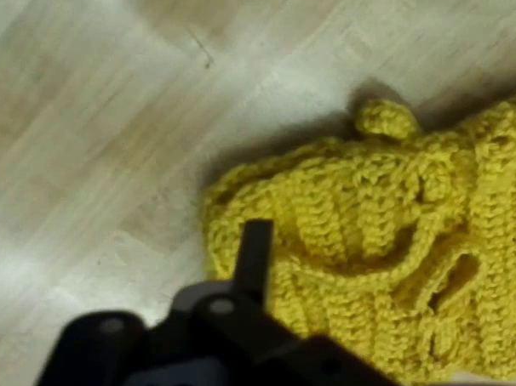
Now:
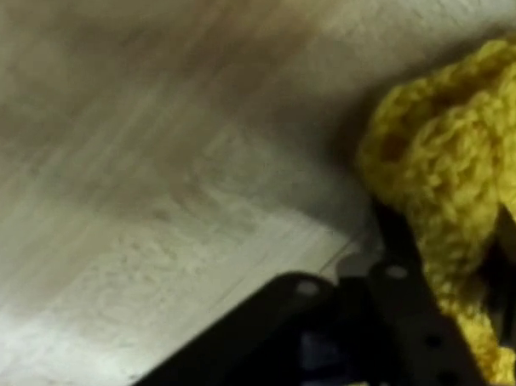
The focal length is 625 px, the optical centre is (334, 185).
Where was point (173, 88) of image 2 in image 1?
[119, 171]
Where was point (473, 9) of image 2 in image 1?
[302, 124]
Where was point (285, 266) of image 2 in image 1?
[198, 270]
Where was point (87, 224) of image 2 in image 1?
[77, 241]
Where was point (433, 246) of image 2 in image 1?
[265, 266]
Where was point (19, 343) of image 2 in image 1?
[44, 302]
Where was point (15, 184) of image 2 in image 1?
[38, 219]
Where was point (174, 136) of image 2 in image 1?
[122, 196]
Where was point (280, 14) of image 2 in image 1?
[177, 132]
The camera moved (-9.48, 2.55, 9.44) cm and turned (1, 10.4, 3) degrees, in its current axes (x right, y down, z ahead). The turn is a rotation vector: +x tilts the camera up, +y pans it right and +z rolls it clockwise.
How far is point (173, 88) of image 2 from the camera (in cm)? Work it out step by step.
Same point in image 1: (119, 171)
Lens distortion: small
Without the rotation = (119, 171) rotated by (-1, -10.4, -3) degrees = (-18, 197)
Parallax in x = -18 - 173 = -191 px
Pixels from centre = -18 - 334 = -352 px
Depth = (focal length * move right - pixels from centre * move ahead) / parallax = (625 * (-9.48) - (-352) * 9.44) / (-191) = (-5925 - (-3322.88)) / (-191) = -2602.12 / (-191) = 13.6 cm
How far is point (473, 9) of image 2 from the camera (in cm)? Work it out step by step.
Same point in image 1: (302, 124)
Lens distortion: small
Without the rotation = (302, 124) rotated by (-1, -10.4, -3) degrees = (183, 138)
Parallax in x = 183 - 473 = -290 px
Pixels from centre = 183 - 334 = -151 px
Depth = (focal length * move right - pixels from centre * move ahead) / parallax = (625 * (-9.48) - (-151) * 9.44) / (-290) = (-5925 - (-1425.44)) / (-290) = -4499.56 / (-290) = 15.5 cm
